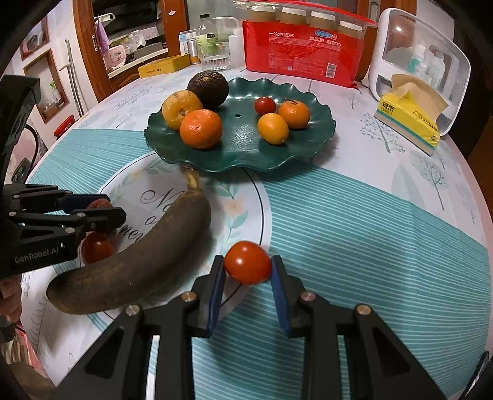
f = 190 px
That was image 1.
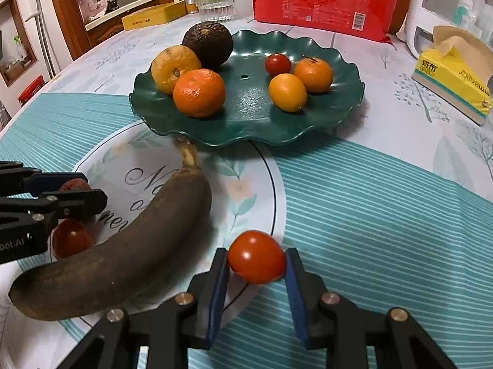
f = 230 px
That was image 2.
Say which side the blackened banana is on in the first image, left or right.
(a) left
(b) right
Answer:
(a) left
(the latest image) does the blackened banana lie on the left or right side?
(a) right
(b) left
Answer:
(b) left
